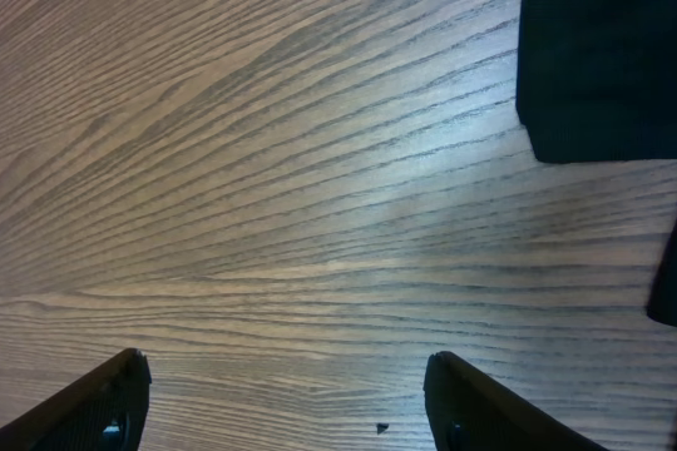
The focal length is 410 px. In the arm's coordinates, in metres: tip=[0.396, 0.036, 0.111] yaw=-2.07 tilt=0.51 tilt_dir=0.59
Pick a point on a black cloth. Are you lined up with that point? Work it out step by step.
Black cloth: pixel (603, 104)
Going straight down, the gripper lands at: (395, 252)
Error right in the image ≈ 0.075 m
Error up in the image ≈ 0.068 m
Image right, in the arm's axes = (cos(yaw), sin(yaw)) = (cos(-2.07), sin(-2.07)) = (-0.479, -0.878)
Image up, in the arm's axes = (-sin(yaw), cos(yaw)) = (0.878, -0.479)
Move = error right × image right + error up × image up = 0.075 × (-0.479, -0.878) + 0.068 × (0.878, -0.479) = (0.024, -0.098) m
Target = tip + move = (0.396, 0.036) + (0.024, -0.098) = (0.420, -0.062) m
Distance to move = √(0.024² + (-0.098)²) = 0.101 m
Lined up (within 0.02 m)? 0.101 ≥ 0.02, so no
